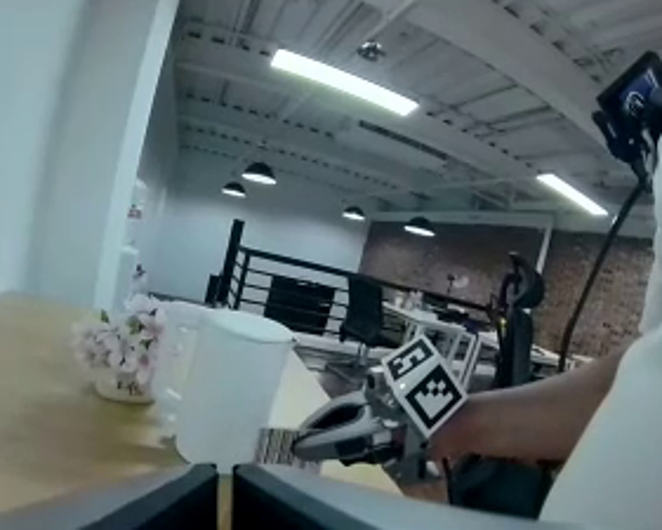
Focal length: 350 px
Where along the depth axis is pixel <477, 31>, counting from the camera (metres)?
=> 1.970 m.
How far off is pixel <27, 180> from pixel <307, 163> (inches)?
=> 132.2 in.
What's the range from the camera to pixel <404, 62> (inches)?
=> 109.0 in.
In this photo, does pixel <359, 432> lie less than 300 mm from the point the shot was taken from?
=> Nope.
